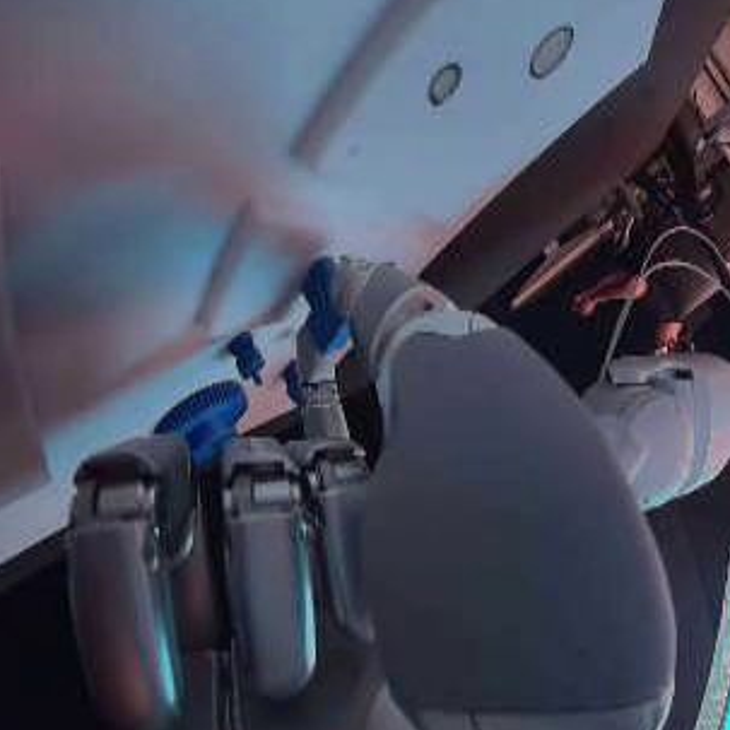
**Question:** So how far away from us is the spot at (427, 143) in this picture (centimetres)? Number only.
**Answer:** 10.8

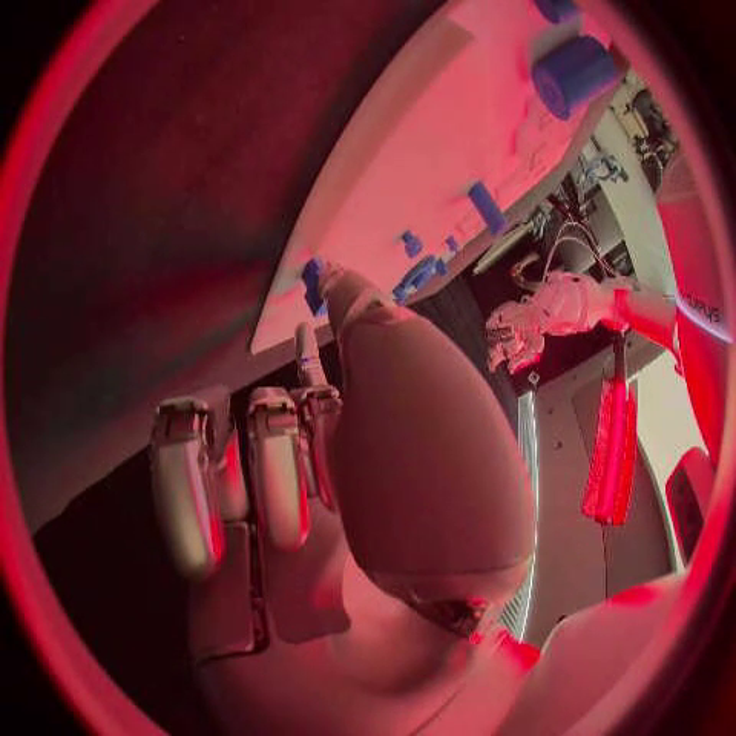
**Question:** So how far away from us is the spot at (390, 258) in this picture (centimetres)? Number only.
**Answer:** 18.6

